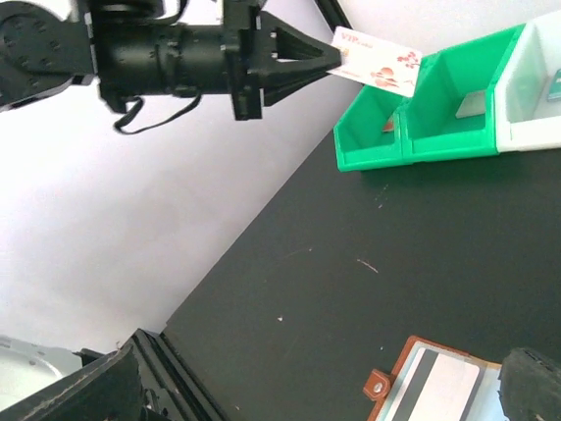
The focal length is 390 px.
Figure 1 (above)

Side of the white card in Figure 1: right.
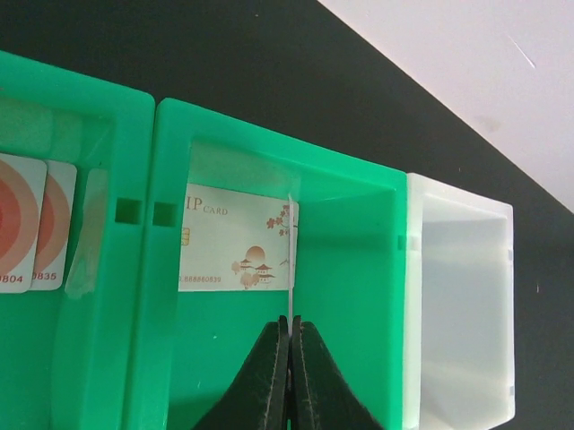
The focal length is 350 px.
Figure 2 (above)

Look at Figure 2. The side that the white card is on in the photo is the left.
